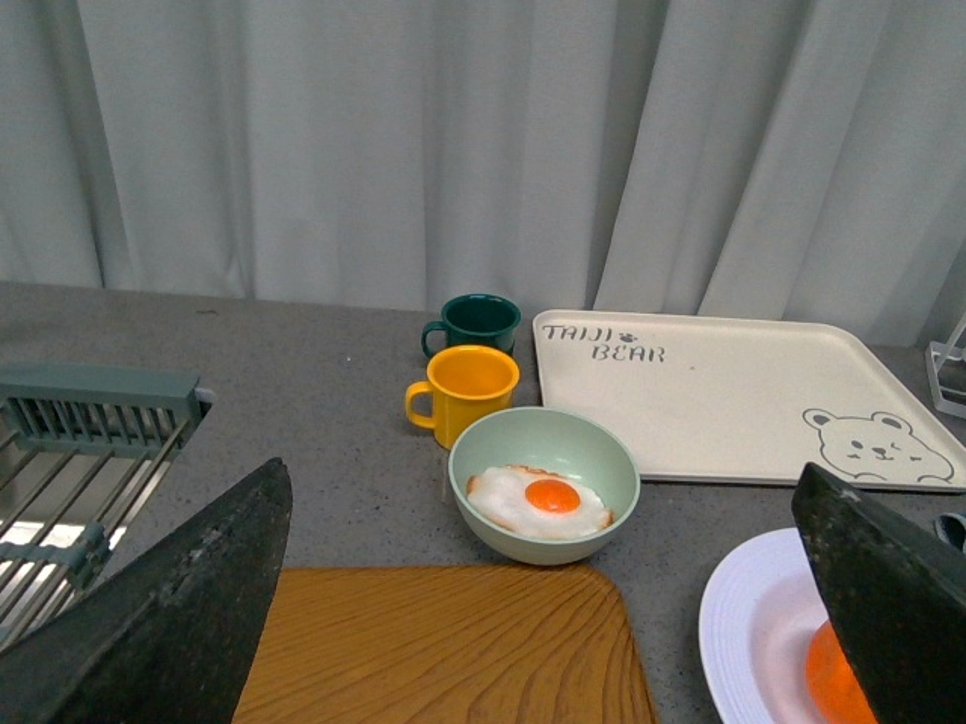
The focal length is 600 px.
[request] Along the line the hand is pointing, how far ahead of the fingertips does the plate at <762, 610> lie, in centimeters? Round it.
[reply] about 17 cm
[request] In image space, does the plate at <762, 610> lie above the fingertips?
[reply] no
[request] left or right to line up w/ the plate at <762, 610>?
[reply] right
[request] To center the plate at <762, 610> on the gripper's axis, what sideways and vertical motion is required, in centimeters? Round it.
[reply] right: 17 cm, then down: 25 cm
